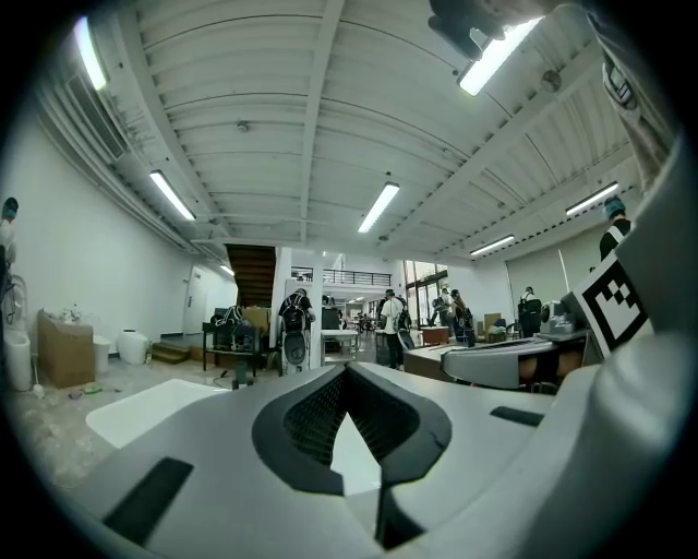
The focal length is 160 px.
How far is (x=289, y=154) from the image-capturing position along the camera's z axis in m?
1.64

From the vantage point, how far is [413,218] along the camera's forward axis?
278.2cm

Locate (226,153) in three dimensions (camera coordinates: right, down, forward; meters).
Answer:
(-1.521, -1.577, 1.439)

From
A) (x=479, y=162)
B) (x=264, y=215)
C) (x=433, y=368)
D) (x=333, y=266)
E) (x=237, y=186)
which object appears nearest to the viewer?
(x=433, y=368)

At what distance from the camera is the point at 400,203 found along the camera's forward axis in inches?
101.33

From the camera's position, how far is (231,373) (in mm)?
2291

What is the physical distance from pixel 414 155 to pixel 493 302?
5279 millimetres

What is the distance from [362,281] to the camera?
5.58 meters

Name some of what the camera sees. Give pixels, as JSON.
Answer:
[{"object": "bathtub", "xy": [142, 408]}]

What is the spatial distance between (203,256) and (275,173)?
421.5cm

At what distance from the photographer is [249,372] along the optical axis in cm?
253.4

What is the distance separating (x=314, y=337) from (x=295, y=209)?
2524mm

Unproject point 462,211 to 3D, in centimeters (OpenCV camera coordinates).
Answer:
(213.2, -130.8, 259.7)

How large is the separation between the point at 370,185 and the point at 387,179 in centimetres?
26.6

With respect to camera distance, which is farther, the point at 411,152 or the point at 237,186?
the point at 237,186

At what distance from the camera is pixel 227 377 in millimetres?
2110

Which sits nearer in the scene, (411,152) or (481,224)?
(411,152)

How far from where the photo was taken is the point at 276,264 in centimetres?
368.1
